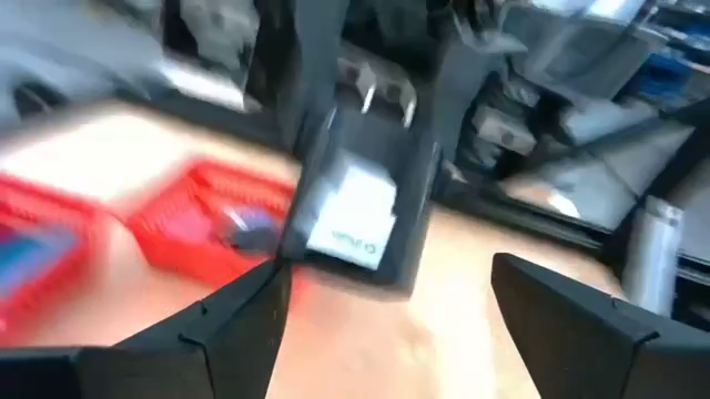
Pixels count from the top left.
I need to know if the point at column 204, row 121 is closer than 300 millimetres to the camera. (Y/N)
N

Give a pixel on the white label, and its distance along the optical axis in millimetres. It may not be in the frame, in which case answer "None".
column 354, row 226, 101 millimetres

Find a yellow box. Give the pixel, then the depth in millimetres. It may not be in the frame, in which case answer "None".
None

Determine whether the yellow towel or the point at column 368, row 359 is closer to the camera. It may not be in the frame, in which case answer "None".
None

